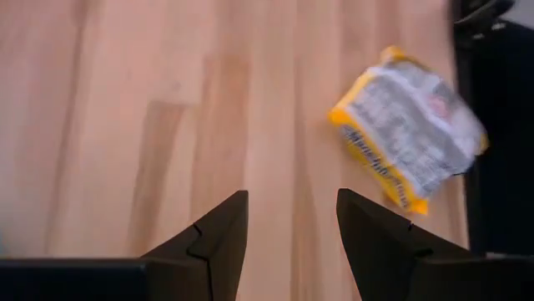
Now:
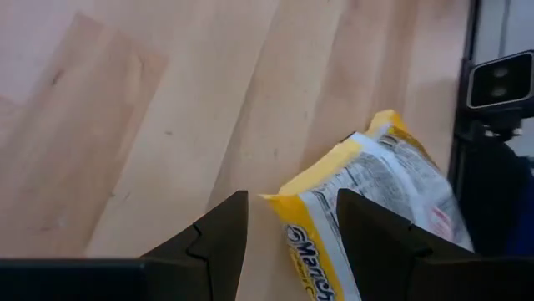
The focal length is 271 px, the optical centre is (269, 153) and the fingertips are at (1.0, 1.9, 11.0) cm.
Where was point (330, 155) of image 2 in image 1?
[356, 84]
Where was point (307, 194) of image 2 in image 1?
[348, 106]
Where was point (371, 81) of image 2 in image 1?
[373, 30]
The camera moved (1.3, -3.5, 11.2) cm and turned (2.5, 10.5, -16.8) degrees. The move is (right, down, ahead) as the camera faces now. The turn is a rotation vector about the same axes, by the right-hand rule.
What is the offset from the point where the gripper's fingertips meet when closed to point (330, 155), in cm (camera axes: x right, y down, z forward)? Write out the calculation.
Same point in image 1: (356, 84)
Lens distortion: small
With the camera's turn undone = (356, 84) rotated by (-2.5, -10.5, 16.8) degrees = (317, 119)
Parallax in y = 119 - 155 = -36 px
Pixels from centre = 119 - 153 = -34 px
Depth = (focal length * move down - pixels from centre * move ahead) / parallax = (271 * (-3.5) - (-34) * 11.2) / (-36) = (-948.5 - (-380.8)) / (-36) = -567.7 / (-36) = 15.8 cm
Right of the camera = (x - centre x) * depth / focal length = (330 - 269) * 15.8 / 271 = 3.6 cm
Down from the camera = (y - centre y) * depth / focal length = (155 - 153) * 15.8 / 271 = 0.1 cm
Offset = (right, down, depth) - fingertips = (3.6, 0.1, 15.8) - (1.0, 1.9, 11.0) = (2.6, -1.8, 4.8) cm
Between the fingers? no
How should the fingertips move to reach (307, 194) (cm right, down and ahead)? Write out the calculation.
Same point in image 1: (348, 106)
Lens distortion: small
With the camera's turn undone = (348, 106) rotated by (-2.5, -10.5, 16.8) degrees = (305, 136)
Parallax in y = 136 - 194 = -58 px
Pixels from centre = 136 - 153 = -17 px
Depth = (focal length * move down - pixels from centre * move ahead) / parallax = (271 * (-3.5) - (-17) * 11.2) / (-58) = (-948.5 - (-190.4)) / (-58) = -758.1 / (-58) = 13.1 cm
Right of the camera = (x - centre x) * depth / focal length = (307 - 269) * 13.1 / 271 = 1.8 cm
Down from the camera = (y - centre y) * depth / focal length = (194 - 153) * 13.1 / 271 = 2.0 cm
Offset = (right, down, depth) - fingertips = (1.8, 2.0, 13.1) - (1.0, 1.9, 11.0) = (0.8, 0.1, 2.1) cm
Between the fingers? no
